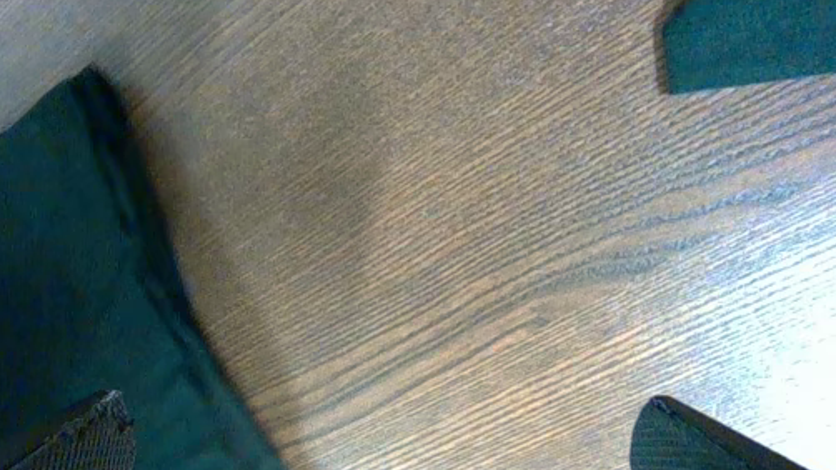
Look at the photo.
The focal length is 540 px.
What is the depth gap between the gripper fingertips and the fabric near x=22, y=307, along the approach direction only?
18 centimetres.

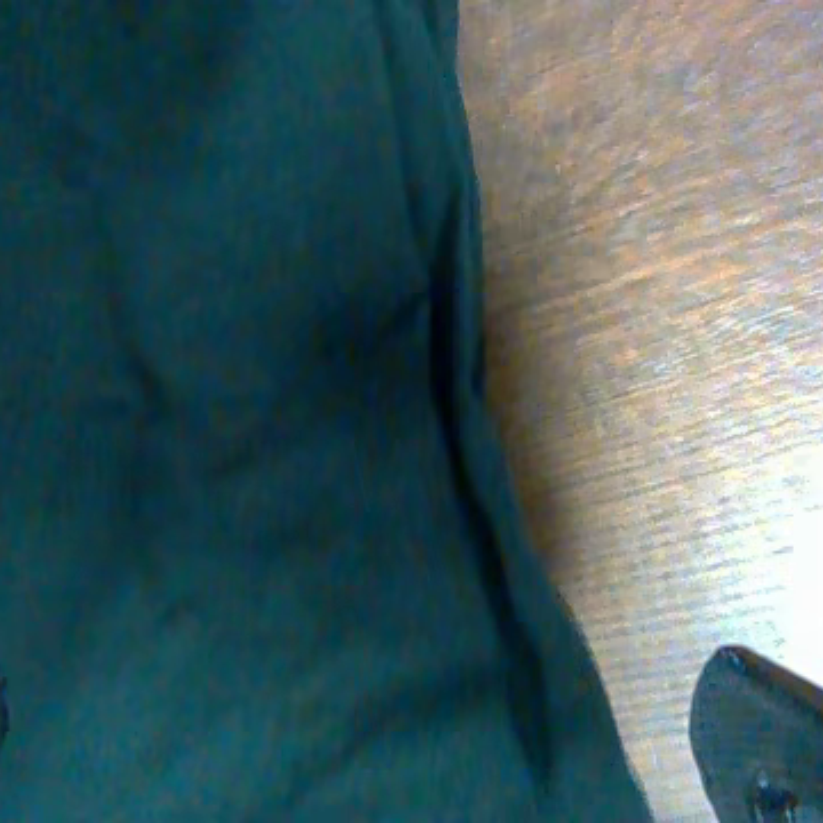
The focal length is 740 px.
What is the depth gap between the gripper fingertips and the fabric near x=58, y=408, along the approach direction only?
7 centimetres.

